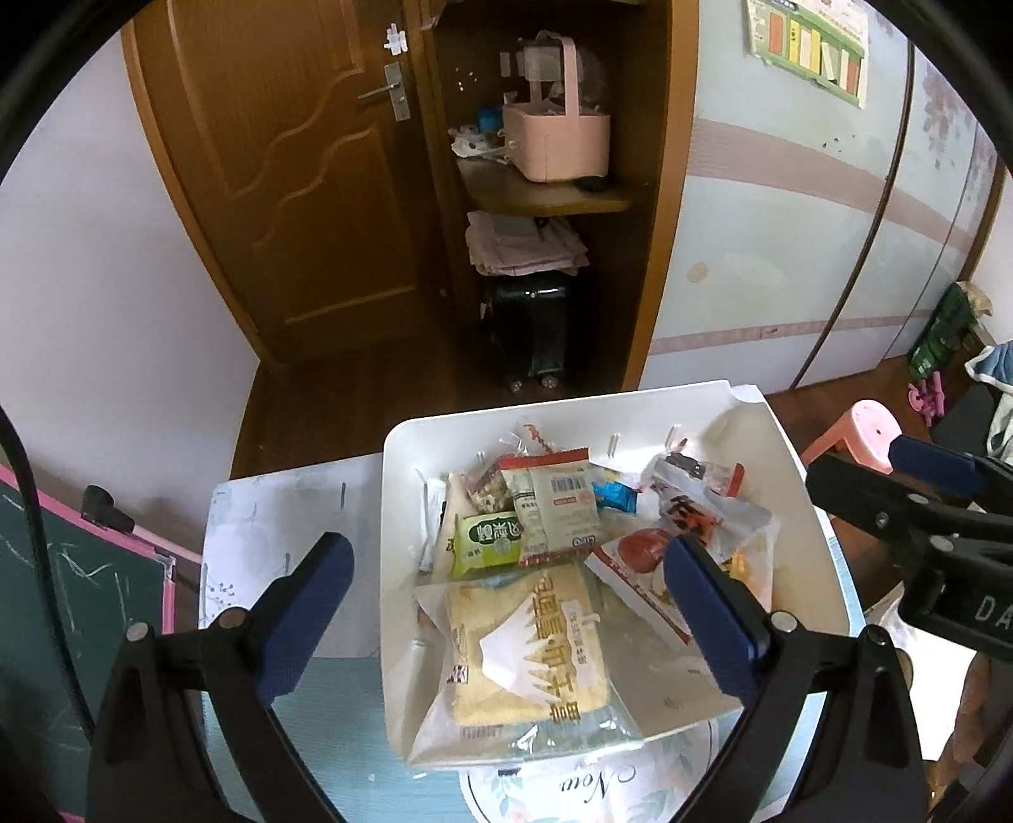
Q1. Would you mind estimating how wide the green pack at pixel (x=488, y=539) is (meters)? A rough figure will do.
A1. 0.05 meters.

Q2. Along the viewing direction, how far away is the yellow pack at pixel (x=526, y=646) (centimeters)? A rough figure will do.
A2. 21 centimeters.

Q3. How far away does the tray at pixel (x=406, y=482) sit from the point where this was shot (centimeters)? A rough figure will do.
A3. 30 centimeters.

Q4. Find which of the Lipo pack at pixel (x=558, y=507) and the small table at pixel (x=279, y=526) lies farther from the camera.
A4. The small table.

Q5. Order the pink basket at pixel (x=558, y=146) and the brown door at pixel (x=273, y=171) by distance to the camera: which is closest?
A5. The pink basket.

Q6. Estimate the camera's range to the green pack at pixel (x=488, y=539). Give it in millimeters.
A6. 277 millimeters.

